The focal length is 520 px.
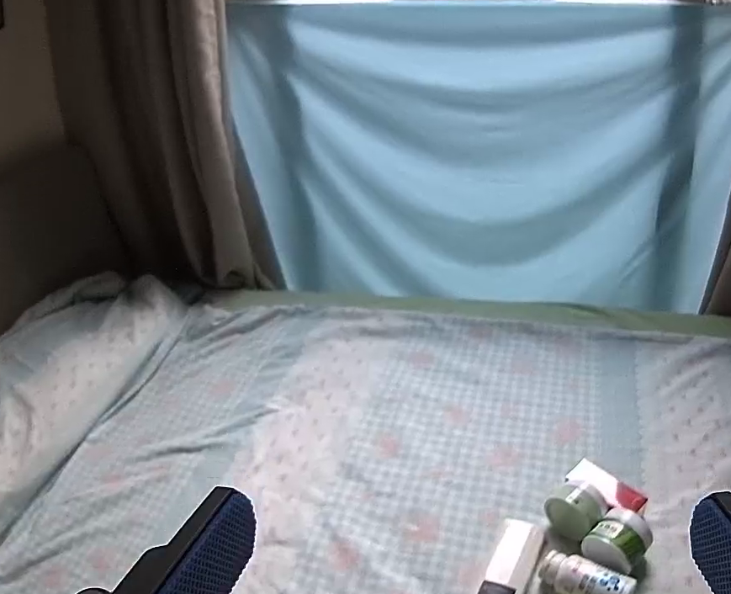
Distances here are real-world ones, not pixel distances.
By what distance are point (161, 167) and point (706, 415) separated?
125.5cm

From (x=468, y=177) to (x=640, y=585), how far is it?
0.920 meters

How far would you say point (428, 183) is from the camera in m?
1.193

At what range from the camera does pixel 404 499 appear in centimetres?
64.3

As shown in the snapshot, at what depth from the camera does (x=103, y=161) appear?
48.88 inches

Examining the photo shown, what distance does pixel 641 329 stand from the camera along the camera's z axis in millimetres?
846

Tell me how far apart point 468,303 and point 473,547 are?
1.813 feet

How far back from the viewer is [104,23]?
41.75 inches

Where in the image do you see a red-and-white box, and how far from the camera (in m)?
(608, 483), 0.556 m

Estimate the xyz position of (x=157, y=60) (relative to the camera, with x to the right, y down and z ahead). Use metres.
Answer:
(-0.479, -0.518, 1.000)

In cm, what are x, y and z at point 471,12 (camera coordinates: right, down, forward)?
(19.4, -61.3, 97.4)

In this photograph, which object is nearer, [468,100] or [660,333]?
[660,333]

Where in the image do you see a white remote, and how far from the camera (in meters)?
(502, 578), 0.509 meters

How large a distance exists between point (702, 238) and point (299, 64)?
3.359 ft

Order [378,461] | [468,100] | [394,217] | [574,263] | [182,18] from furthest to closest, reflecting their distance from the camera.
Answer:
1. [394,217]
2. [574,263]
3. [468,100]
4. [182,18]
5. [378,461]

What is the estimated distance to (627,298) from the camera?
3.739 ft

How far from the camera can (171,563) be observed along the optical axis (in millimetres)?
87

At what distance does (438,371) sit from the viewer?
0.860 m

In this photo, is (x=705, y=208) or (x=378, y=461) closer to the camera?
(x=378, y=461)
